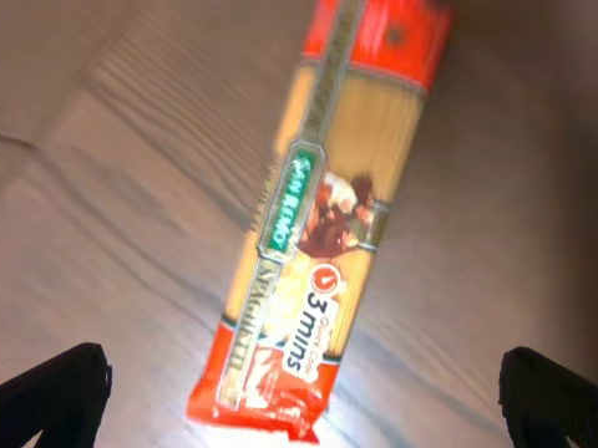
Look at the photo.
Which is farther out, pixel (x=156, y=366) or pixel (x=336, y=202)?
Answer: Probably pixel (x=156, y=366).
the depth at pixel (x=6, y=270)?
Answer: I'd say 12.3 in.
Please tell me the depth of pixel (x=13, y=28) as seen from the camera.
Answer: Close to 12.3 in.
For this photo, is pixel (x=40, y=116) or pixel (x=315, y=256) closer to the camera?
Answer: Pixel (x=315, y=256) is closer to the camera.
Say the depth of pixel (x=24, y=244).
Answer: It's 12.3 in away.
